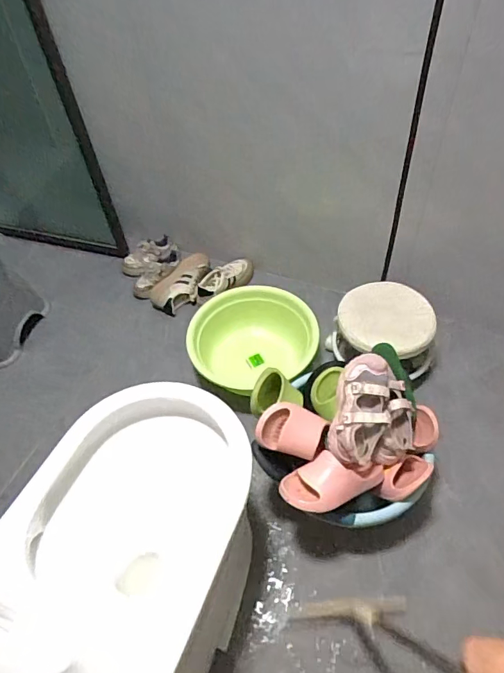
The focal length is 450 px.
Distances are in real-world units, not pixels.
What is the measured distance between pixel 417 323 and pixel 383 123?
51.4cm

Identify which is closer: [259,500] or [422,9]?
[422,9]

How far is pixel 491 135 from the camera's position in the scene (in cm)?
102.4

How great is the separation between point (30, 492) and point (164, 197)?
1.079m

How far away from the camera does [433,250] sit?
4.306ft

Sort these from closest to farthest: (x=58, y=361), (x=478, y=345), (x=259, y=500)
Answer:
(x=259, y=500)
(x=478, y=345)
(x=58, y=361)

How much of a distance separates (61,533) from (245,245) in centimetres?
102.8

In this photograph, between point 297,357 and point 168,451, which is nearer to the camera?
point 168,451

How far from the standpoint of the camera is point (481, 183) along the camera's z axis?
1143mm

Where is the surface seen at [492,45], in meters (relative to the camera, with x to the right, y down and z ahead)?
(0.456, -0.553, 0.853)

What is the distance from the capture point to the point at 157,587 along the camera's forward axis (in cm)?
78.8

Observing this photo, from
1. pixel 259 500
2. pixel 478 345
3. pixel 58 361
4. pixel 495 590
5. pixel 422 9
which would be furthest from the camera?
pixel 58 361

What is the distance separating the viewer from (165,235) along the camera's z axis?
1735 mm

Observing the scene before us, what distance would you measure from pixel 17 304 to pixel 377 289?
115.9 cm

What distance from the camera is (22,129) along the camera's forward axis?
55.93 inches

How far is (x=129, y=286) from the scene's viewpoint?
1606mm

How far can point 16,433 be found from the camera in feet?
4.248

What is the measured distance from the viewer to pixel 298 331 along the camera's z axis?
4.452 feet

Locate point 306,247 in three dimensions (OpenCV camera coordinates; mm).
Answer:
(187, -306, 1548)

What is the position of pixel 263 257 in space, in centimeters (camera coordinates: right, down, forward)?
(4.2, -28.1, 160.9)

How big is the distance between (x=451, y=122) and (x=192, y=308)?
0.912 m

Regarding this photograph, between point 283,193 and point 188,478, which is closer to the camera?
point 188,478

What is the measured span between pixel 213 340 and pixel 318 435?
0.540m
